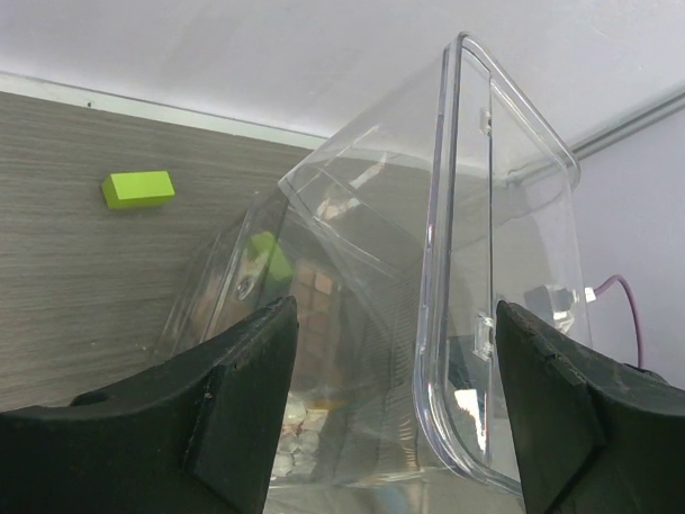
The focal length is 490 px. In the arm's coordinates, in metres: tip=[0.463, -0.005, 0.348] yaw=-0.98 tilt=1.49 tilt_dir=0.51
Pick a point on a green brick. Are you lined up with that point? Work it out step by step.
Green brick: pixel (133, 190)
Spot straight below the gripper: (90, 453)
Error right in the image ≈ -0.039 m, after correcting for the viewing angle (in raw pixels, the point is right of the landing spot)
Error up in the image ≈ 0.206 m
Image right, in the arm's axes = (cos(yaw), sin(yaw)) = (cos(-0.98), sin(-0.98)) = (0.557, -0.830)
Image up, in the arm's axes = (-sin(yaw), cos(yaw)) = (0.830, 0.557)
Move = error right × image right + error up × image up = -0.039 × (0.557, -0.830) + 0.206 × (0.830, 0.557) = (0.149, 0.147) m
Target = tip + move = (0.463, -0.005) + (0.149, 0.147) = (0.612, 0.142) m
Length of the move = √(0.149² + 0.147²) = 0.209 m
Lined up (within 0.02 m)? 0.209 ≥ 0.02, so no
